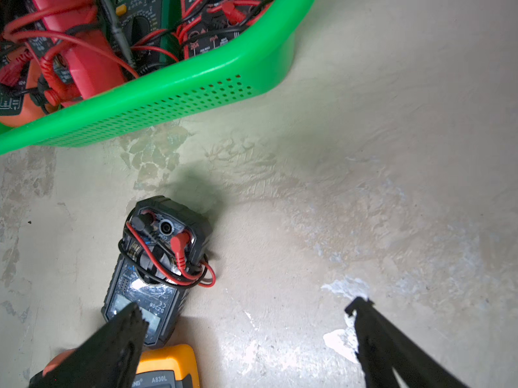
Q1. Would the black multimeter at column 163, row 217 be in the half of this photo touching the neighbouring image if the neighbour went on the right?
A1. no

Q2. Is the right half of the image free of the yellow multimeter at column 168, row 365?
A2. yes

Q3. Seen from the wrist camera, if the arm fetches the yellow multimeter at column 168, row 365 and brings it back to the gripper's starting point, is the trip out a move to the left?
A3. yes

